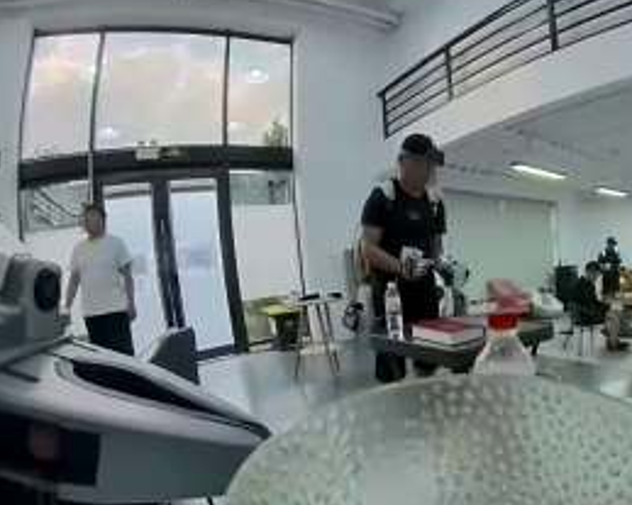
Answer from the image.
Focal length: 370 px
**Question:** What's the range from the camera to the surface at (572, 193)? Answer in a sentence.
**Answer:** The camera sees the surface at (572, 193) at a depth of 17.6 ft.

**Question:** is the surface at (457, 123) closer than 17 ft to the camera
**Answer:** Yep.

**Question:** The surface at (518, 52) further away than the surface at (401, 52)?
**Answer:** Nope.

**Question:** the depth at the surface at (294, 196)? Answer in a sentence.
**Answer:** By my estimate, the surface at (294, 196) is 18.8 ft from the camera.

**Question:** From this vantage point, how far off is the surface at (201, 162)? Tell me briefly.
**Answer:** The surface at (201, 162) sits 17.6 ft from the camera.

**Question:** Depth reading at the surface at (279, 293)? Answer in a sentence.
**Answer:** The photo places the surface at (279, 293) at a depth of 18.5 ft.

